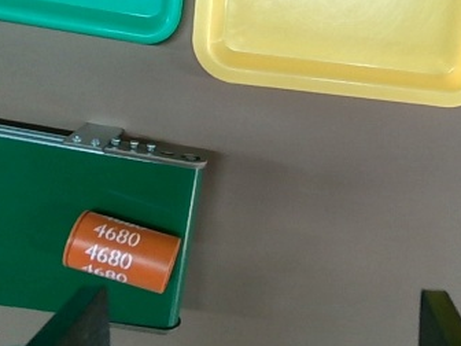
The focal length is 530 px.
**What does the orange cylinder near <115, 250> measure across?
A: 46 mm B: 87 mm C: 166 mm**
A: 46 mm

**Tell me how long the orange cylinder near <115, 250> is, end to end.
A: 161 mm B: 305 mm C: 85 mm**
C: 85 mm

